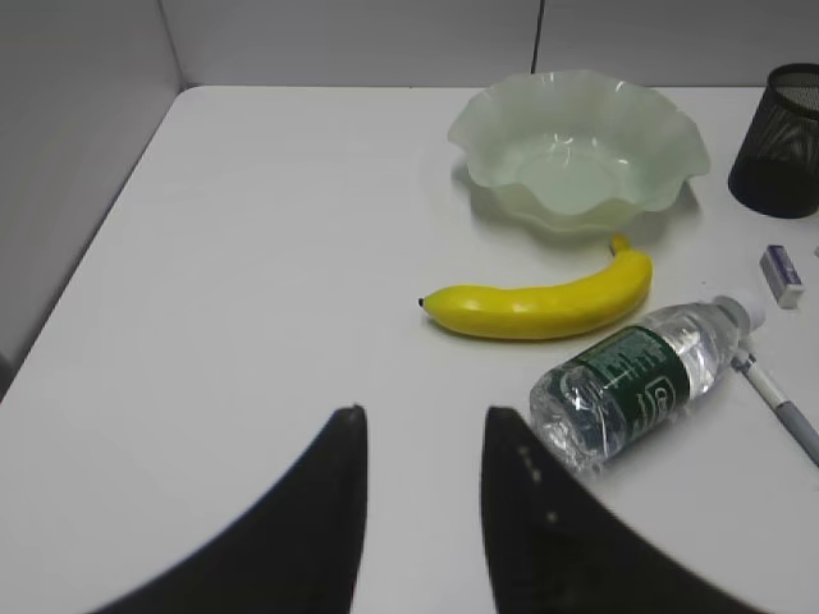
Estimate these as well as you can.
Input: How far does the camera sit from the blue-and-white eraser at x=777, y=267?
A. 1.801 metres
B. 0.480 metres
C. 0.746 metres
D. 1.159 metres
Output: B
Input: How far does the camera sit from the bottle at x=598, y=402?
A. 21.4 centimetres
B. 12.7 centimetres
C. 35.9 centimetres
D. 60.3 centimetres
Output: C
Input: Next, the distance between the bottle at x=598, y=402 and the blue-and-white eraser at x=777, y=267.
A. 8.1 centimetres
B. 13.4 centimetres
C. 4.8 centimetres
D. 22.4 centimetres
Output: D
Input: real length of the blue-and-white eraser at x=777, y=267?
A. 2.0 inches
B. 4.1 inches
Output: A
